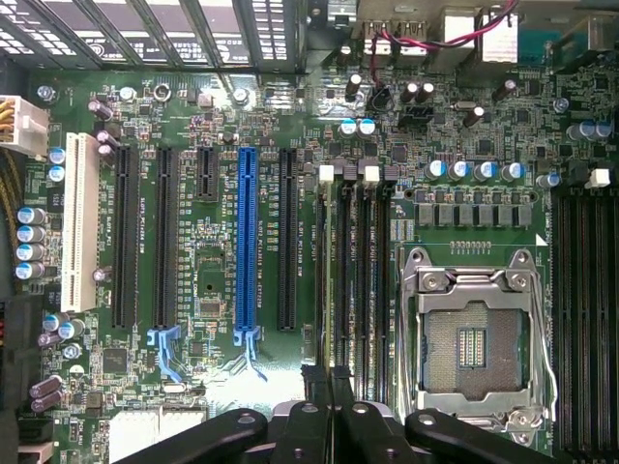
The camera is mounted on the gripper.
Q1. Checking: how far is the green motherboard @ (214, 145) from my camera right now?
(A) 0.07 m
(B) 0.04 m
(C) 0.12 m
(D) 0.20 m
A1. (D)

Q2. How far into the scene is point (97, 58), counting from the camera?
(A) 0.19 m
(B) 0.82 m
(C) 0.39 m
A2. (A)

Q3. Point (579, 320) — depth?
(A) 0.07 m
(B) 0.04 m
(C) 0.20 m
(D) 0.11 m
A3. (C)

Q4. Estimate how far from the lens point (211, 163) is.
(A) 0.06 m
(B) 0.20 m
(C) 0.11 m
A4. (B)

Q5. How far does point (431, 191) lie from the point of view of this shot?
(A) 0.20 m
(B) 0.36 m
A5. (A)

